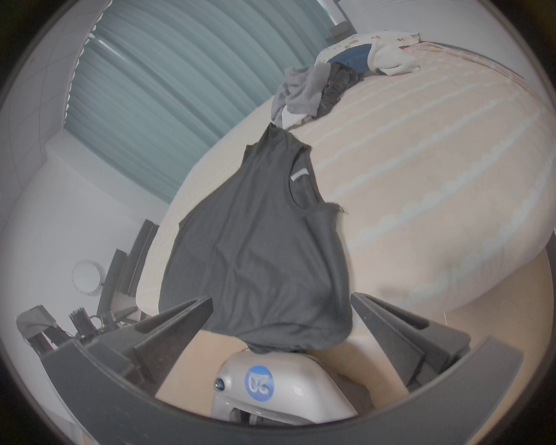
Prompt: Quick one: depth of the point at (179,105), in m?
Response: Looks like 1.165 m.

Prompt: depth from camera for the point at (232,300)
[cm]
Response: About 20.9 cm.

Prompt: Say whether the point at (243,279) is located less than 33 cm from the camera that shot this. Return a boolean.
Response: true

